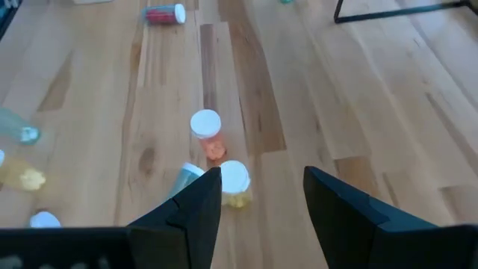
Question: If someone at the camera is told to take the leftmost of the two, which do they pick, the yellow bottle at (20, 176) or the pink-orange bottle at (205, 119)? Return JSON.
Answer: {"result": "the yellow bottle"}

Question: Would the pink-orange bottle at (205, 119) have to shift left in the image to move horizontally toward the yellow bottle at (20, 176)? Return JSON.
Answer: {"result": "yes"}

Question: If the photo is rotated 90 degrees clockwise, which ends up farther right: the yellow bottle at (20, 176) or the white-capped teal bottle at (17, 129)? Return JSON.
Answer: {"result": "the white-capped teal bottle"}

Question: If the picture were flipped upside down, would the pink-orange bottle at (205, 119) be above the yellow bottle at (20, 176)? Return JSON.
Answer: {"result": "no"}

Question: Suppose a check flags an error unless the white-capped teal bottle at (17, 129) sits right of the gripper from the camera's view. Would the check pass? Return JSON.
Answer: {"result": "no"}

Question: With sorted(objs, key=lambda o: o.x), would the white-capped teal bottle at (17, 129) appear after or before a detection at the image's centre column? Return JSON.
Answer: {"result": "before"}

